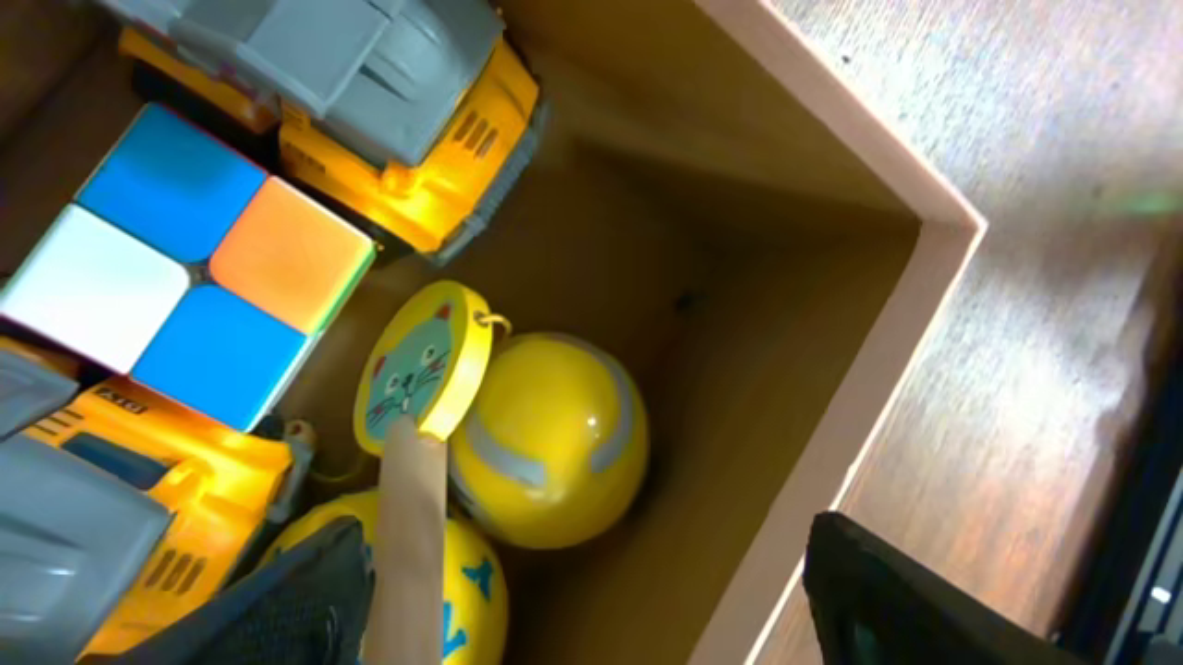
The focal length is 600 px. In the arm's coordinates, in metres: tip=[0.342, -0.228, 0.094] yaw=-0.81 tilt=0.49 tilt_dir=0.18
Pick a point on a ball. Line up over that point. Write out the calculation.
Ball: at (548, 451)
Where the gripper would land: (532, 467)
Gap right in the picture ~ 0.003 m
Gap up in the picture ~ 0.004 m
Picture right, in the arm's axes = (cos(yaw), sin(yaw)) = (cos(-0.81), sin(-0.81)) = (0.689, -0.724)
Picture up, in the arm's axes = (-sin(yaw), cos(yaw)) = (0.724, 0.689)
Move = gap right * picture right + gap up * picture up = 0.003 * (0.689, -0.724) + 0.004 * (0.724, 0.689) = (0.005, 0.001) m
Goal = tip + move = (0.342, -0.228) + (0.005, 0.001) = (0.347, -0.227) m
Distance to move = sqrt(0.005**2 + 0.001**2) = 0.005 m
Lined up to begin with (within 0.02 m)? 0.005 < 0.02, so yes
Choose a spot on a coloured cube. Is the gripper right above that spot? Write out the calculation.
Coloured cube: at (292, 257)
Where the gripper would land: (532, 467)
Gap right in the picture ~ -0.051 m
Gap up in the picture ~ 0.048 m
Picture right, in the arm's axes = (cos(yaw), sin(yaw)) = (cos(-0.81), sin(-0.81)) = (0.689, -0.724)
Picture up, in the arm's axes = (-sin(yaw), cos(yaw)) = (0.724, 0.689)
Move = gap right * picture right + gap up * picture up = -0.051 * (0.689, -0.724) + 0.048 * (0.724, 0.689) = (0.000, 0.070) m
Goal = tip + move = (0.342, -0.228) + (0.000, 0.070) = (0.342, -0.158) m
Distance to move = sqrt(0.000**2 + 0.070**2) = 0.070 m
Lined up (within 0.02 m)? 0.070 >= 0.02, so no
